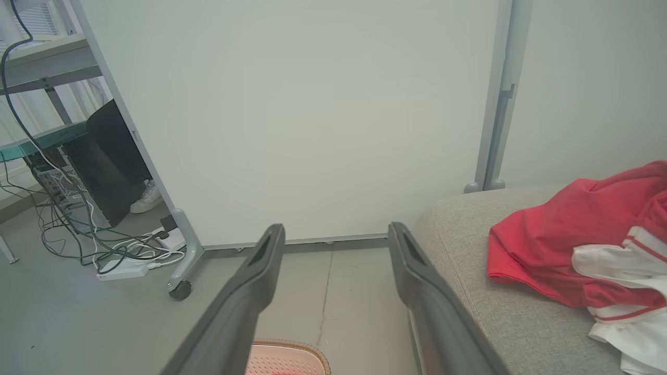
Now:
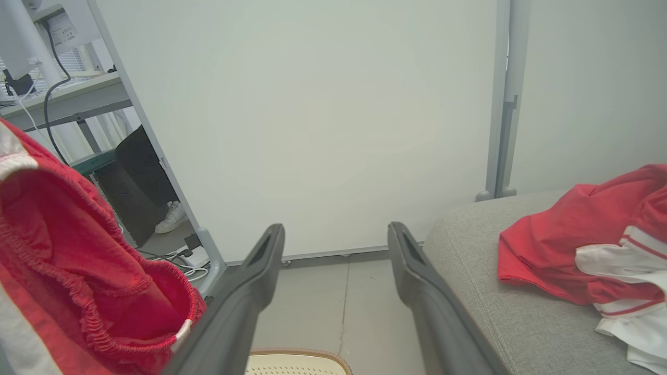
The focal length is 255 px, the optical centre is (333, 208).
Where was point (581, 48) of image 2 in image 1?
[582, 39]
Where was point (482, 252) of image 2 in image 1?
[471, 247]
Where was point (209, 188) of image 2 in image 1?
[185, 167]
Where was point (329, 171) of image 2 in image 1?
[315, 154]
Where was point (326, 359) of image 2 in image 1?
[303, 351]
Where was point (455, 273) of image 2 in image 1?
[441, 267]
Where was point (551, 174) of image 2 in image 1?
[539, 168]
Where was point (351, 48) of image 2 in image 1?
[344, 21]
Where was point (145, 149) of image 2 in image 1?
[118, 123]
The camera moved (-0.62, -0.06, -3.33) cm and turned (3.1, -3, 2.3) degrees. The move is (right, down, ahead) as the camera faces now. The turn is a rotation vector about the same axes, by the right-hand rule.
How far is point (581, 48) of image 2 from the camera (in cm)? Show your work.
Same point in image 1: (582, 39)
Lens distortion: too large to triangulate
Depth by eye: about 58.7 cm
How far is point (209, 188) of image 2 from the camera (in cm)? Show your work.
Same point in image 1: (185, 167)
Lens distortion: small
With the camera's turn undone = (185, 167) rotated by (-3.1, 3, -2.3) degrees = (202, 187)
Shift in x = 202 - 209 = -7 px, too small to triangulate
Depth by eye: about 84.6 cm
